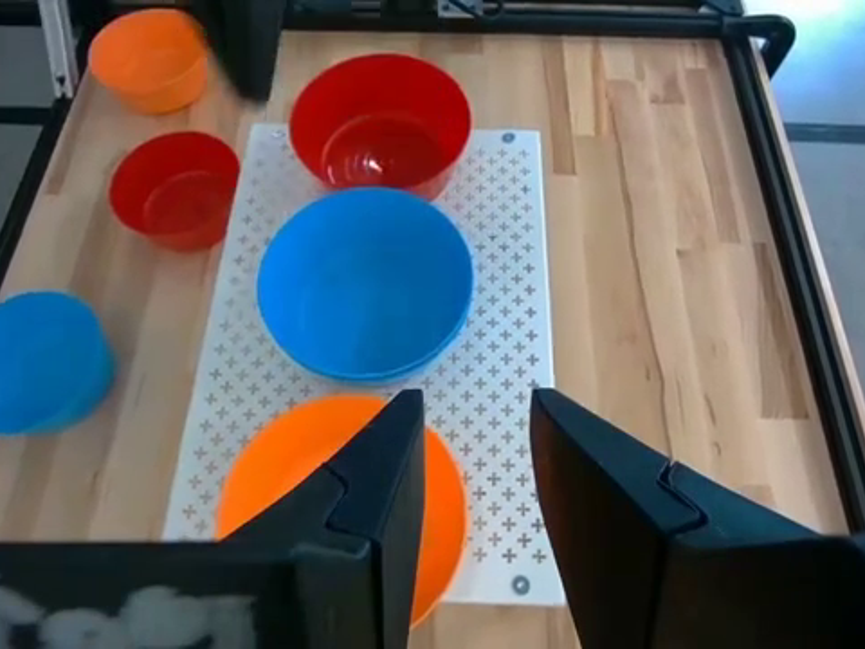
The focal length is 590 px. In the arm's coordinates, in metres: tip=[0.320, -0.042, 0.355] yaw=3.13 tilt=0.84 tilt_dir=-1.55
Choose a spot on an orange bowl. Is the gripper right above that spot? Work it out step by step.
Orange bowl: at (280, 457)
Spot straight below the gripper: (471, 555)
Error right in the image ≈ -0.098 m
Error up in the image ≈ 0.044 m
Image right, in the arm's axes = (cos(yaw), sin(yaw)) = (cos(3.13), sin(3.13)) = (-1.000, 0.012)
Image up, in the arm's axes = (-sin(yaw), cos(yaw)) = (-0.012, -1.000)
Move = error right × image right + error up × image up = -0.098 × (-1.000, 0.012) + 0.044 × (-0.012, -1.000) = (0.097, -0.045) m
Target = tip + move = (0.320, -0.042) + (0.097, -0.045) = (0.417, -0.087) m
Length of the move = √(0.097² + (-0.045)²) = 0.107 m
Lined up (within 0.02 m)? 0.107 ≥ 0.02, so no
